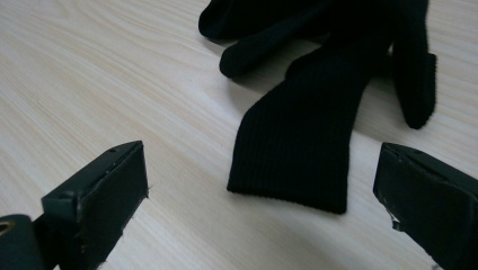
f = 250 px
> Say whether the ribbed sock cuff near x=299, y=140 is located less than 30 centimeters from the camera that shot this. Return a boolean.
true
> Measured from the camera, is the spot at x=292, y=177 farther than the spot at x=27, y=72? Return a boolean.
false
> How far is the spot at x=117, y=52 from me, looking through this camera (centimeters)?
The depth is 23.3 centimeters.
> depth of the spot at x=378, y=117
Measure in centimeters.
Around 16.8 centimeters.
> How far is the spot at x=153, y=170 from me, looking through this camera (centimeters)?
17.4 centimeters, roughly.
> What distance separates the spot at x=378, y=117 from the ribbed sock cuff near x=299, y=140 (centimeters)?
I get 6.0 centimeters.
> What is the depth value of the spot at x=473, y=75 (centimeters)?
About 17.2 centimeters from the camera.
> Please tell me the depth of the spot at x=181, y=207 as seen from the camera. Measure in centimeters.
15.9 centimeters.
